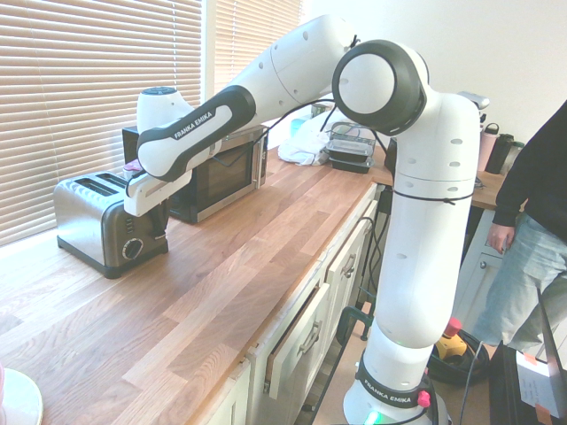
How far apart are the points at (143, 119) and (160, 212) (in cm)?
23.9
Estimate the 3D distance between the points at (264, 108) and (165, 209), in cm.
42.6
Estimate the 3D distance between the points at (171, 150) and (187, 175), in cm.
28.4
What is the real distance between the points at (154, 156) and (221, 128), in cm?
13.6
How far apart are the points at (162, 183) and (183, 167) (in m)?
0.200
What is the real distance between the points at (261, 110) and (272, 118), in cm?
3.2
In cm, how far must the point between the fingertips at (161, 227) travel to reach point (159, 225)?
1.7
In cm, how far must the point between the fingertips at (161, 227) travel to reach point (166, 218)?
3.3
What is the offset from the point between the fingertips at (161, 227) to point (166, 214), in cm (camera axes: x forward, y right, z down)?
-2.5, 2.0, -3.2
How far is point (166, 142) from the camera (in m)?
0.592
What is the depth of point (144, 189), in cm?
73.5
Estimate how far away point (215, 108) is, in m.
0.545
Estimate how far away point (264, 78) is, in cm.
53.1
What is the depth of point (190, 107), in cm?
69.5
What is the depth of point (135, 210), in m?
0.738
